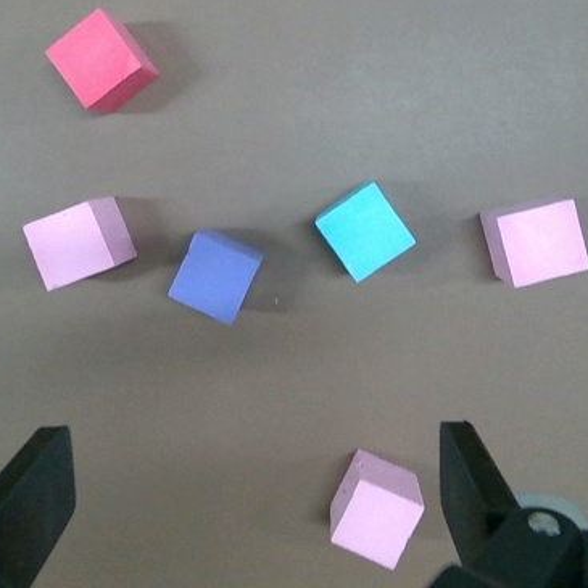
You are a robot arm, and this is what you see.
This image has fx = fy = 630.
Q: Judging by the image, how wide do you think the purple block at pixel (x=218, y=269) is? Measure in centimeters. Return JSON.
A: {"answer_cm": 5.7}
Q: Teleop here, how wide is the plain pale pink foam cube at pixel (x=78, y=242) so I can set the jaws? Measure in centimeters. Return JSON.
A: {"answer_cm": 8.0}
